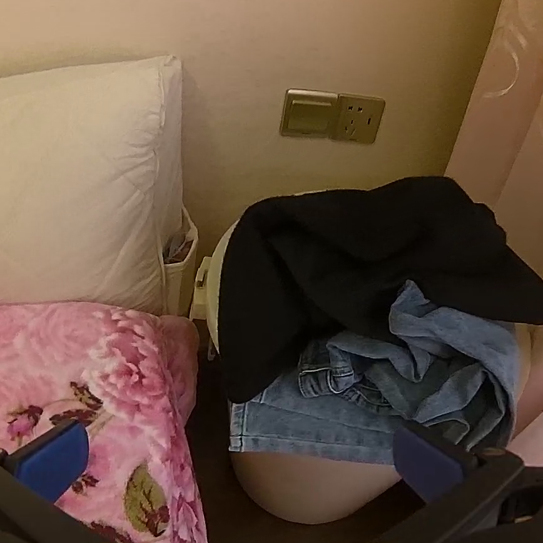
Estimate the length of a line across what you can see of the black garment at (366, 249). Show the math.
Real size ≈ 16.1 cm
Edge pixels: (351, 190), (390, 342)
Apparent size = √((390 - 351)² + (342 - 190)²) = 157 px
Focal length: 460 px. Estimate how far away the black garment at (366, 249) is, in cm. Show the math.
Depth = focal length × real size / apparent size = 460 × 16.1 / 157 = 47.2 cm
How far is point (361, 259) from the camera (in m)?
0.436
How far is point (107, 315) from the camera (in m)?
0.581
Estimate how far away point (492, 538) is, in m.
0.059
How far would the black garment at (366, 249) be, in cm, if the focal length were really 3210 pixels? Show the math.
Depth = focal length × real size / apparent size = 3210 × 16.1 / 157 = 329.2 cm
